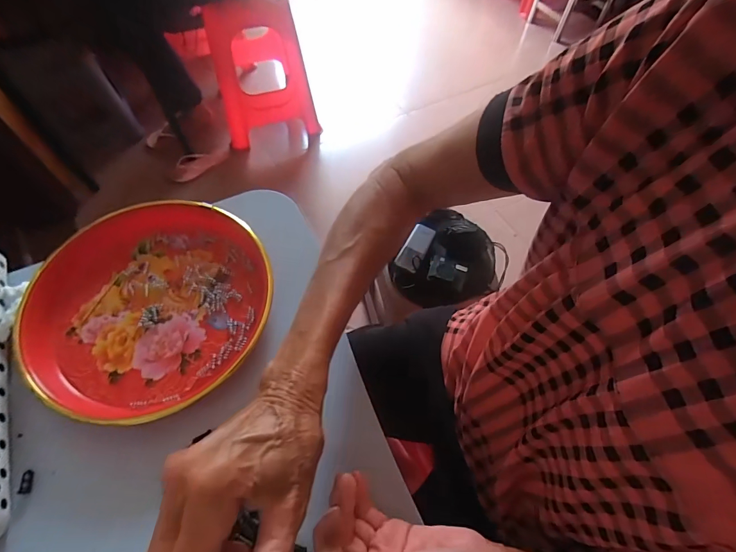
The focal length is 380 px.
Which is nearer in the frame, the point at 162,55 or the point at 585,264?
the point at 585,264

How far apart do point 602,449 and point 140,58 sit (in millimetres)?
1719

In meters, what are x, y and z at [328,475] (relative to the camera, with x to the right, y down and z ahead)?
(-0.035, 0.173, 0.331)

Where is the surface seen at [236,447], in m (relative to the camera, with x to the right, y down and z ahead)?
(-0.068, 0.089, 0.198)

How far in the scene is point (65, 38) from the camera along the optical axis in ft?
4.253

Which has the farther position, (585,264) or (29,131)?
(29,131)

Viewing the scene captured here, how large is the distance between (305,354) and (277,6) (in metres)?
1.427

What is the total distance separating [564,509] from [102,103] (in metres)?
1.824

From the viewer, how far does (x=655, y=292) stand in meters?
0.195

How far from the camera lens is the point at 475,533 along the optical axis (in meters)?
0.262

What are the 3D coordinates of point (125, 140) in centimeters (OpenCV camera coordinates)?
(-95.9, -53.2, 152.0)

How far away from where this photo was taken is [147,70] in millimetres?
1427

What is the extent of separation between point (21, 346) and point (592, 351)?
46.2cm

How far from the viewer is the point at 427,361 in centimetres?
53.2

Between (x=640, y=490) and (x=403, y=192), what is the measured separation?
0.253 m

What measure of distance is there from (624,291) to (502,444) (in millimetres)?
222

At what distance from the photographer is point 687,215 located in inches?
7.18

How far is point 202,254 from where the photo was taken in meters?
0.405

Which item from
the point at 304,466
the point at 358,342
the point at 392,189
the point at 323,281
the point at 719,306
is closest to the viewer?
the point at 719,306

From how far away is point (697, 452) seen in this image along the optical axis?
18.2 cm

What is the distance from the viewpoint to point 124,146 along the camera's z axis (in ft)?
4.984

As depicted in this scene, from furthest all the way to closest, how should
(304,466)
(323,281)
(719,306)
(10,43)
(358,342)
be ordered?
(10,43) > (358,342) > (323,281) > (304,466) > (719,306)

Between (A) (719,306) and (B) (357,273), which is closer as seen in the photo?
(A) (719,306)
